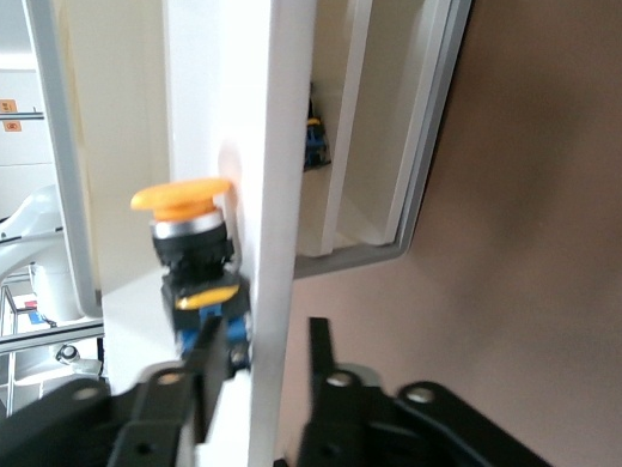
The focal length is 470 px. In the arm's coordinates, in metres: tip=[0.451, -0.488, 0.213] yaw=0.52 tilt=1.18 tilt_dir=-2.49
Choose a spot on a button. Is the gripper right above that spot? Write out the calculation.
Button: at (191, 240)
Going straight down, the gripper lands at: (264, 360)
Gap right in the picture ≈ -0.031 m
Gap up in the picture ≈ 0.038 m
Picture right, in the arm's axes = (cos(yaw), sin(yaw)) = (cos(0.52), sin(0.52)) = (0.868, 0.497)
Picture up, in the arm's axes = (-sin(yaw), cos(yaw)) = (-0.497, 0.868)
Move = gap right · picture right + gap up · picture up = -0.031 · (0.868, 0.497) + 0.038 · (-0.497, 0.868) = (-0.046, 0.018) m
New position = tip + move = (0.451, -0.488) + (-0.046, 0.018) = (0.405, -0.470) m
Length of the move = √((-0.046)² + 0.018²) = 0.049 m
Lined up (within 0.02 m)? 0.049 ≥ 0.02, so no
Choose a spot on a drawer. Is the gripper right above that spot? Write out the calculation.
Drawer: at (254, 131)
Going straight down, the gripper lands at: (264, 360)
Gap right in the picture ≈ 0.010 m, after correcting for the viewing angle (in raw pixels, the point is left of the landing spot)
Gap up in the picture ≈ 0.082 m
Picture right, in the arm's axes = (cos(yaw), sin(yaw)) = (cos(0.52), sin(0.52)) = (0.868, 0.497)
Picture up, in the arm's axes = (-sin(yaw), cos(yaw)) = (-0.497, 0.868)
Move = gap right · picture right + gap up · picture up = 0.010 · (0.868, 0.497) + 0.082 · (-0.497, 0.868) = (-0.032, 0.076) m
New position = tip + move = (0.451, -0.488) + (-0.032, 0.076) = (0.419, -0.412) m
Length of the move = √((-0.032)² + 0.076²) = 0.082 m
Lined up (within 0.02 m)? 0.082 ≥ 0.02, so no
